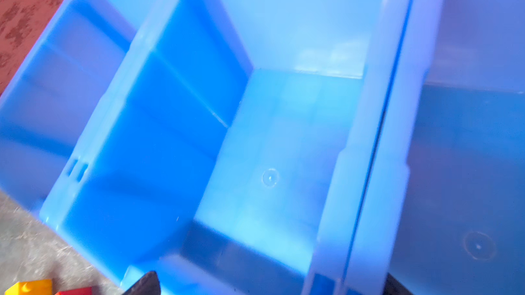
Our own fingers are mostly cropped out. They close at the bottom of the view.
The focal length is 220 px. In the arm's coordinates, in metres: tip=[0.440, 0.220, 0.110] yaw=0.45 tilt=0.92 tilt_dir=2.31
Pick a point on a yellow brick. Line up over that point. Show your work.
Yellow brick: pixel (28, 294)
Going straight down, the gripper lands at: (298, 273)
Offset right in the image ≈ -0.290 m
Offset up in the image ≈ -0.022 m
Image right, in the arm's axes = (cos(yaw), sin(yaw)) = (cos(0.45), sin(0.45)) = (0.900, 0.435)
Image up, in the arm's axes = (-sin(yaw), cos(yaw)) = (-0.435, 0.900)
Move = offset right × image right + offset up × image up = -0.290 × (0.900, 0.435) + (-0.022) × (-0.435, 0.900) = (-0.251, -0.146) m
Target = tip + move = (0.440, 0.220) + (-0.251, -0.146) = (0.189, 0.074) m
Length of the move = √((-0.251)² + (-0.146)²) = 0.290 m
Lined up before moving (within 0.02 m)? 0.290 ≥ 0.02, so no
